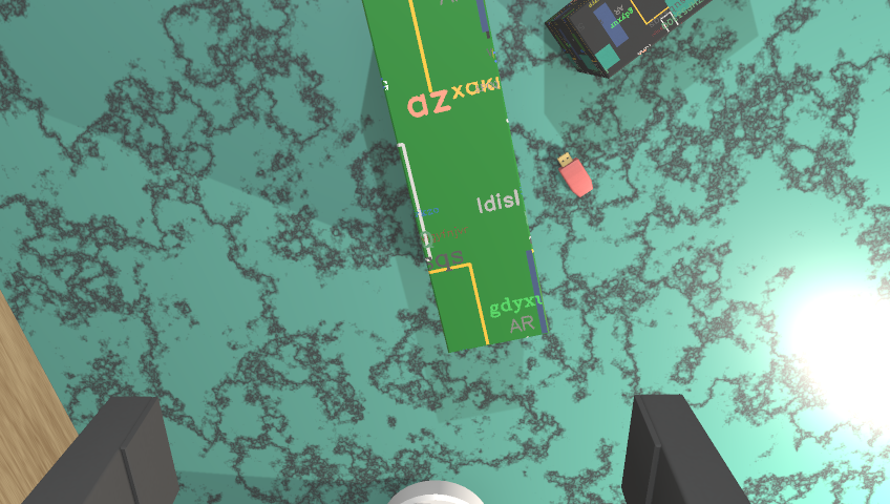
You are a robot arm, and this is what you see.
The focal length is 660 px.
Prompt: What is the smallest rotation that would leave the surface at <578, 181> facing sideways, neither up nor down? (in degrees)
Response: 90°.

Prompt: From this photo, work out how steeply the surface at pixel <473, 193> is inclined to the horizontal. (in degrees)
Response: 0°.

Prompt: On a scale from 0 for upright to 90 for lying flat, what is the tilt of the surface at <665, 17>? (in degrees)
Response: 90°.

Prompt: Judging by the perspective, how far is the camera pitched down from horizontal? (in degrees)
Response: 73°.

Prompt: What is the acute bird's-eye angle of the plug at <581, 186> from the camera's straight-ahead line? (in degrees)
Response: 37°.

